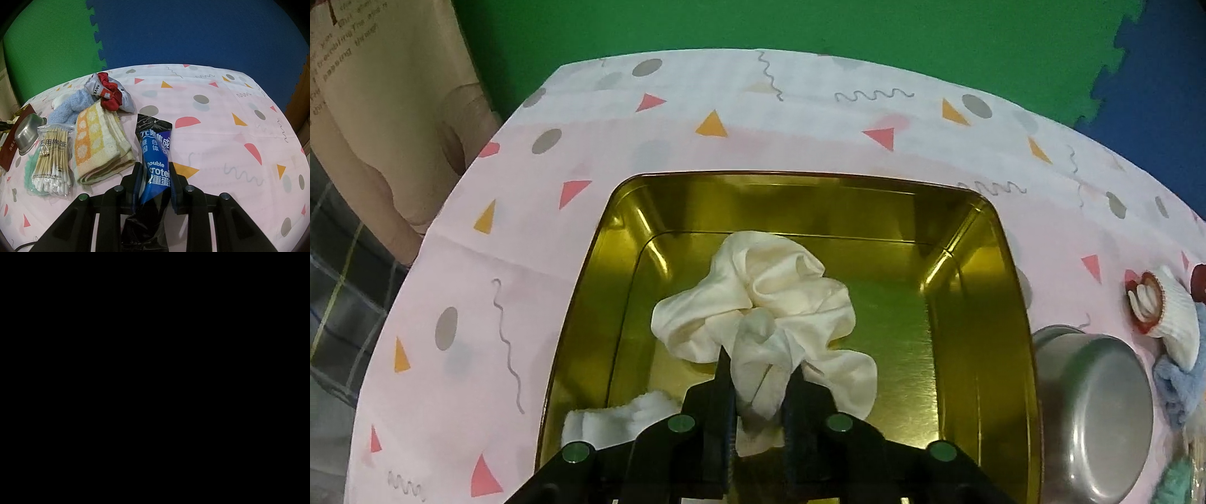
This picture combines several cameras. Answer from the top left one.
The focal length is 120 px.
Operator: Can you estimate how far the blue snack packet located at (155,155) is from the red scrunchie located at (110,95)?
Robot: 11 cm
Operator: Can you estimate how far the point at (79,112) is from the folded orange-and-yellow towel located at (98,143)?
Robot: 11 cm
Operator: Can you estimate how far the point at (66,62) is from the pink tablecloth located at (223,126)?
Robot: 57 cm
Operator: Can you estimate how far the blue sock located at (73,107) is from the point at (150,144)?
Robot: 15 cm
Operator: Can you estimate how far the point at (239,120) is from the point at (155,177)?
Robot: 17 cm
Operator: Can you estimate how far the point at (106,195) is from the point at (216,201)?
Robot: 8 cm
